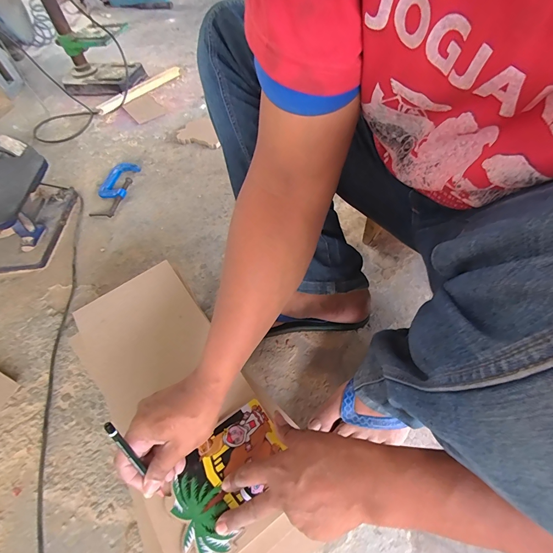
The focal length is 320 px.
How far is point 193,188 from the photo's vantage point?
82.4 cm

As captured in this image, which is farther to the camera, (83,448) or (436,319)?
(83,448)

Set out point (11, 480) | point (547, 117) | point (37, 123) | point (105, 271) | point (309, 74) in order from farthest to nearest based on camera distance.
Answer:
point (37, 123)
point (105, 271)
point (11, 480)
point (309, 74)
point (547, 117)

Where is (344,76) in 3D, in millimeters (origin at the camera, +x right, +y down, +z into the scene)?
(49, -145, 229)

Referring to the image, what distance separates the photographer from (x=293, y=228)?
33.1 centimetres

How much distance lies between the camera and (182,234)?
735mm

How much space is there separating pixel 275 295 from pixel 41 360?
502 mm

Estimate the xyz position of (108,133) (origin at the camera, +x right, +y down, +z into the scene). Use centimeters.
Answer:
(-53.0, -45.0, 99.5)

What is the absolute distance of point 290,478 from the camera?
1.032 feet

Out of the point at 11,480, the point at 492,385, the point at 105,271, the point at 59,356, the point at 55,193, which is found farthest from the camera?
the point at 55,193

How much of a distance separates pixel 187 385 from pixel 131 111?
104.0cm

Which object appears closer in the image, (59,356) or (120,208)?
(59,356)

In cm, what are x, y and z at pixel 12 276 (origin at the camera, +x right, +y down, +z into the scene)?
(-58.4, -0.1, 69.9)

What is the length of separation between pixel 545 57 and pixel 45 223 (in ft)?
2.997

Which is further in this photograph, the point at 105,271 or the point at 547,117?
the point at 105,271

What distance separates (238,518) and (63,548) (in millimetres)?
276

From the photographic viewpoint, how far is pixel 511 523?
9.15 inches

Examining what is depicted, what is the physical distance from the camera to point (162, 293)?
21.30 inches

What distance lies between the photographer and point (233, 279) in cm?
34.4

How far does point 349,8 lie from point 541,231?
17.7 centimetres

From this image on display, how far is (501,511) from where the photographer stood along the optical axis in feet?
0.777

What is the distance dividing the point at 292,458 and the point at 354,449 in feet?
0.221

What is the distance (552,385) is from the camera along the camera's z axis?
94mm
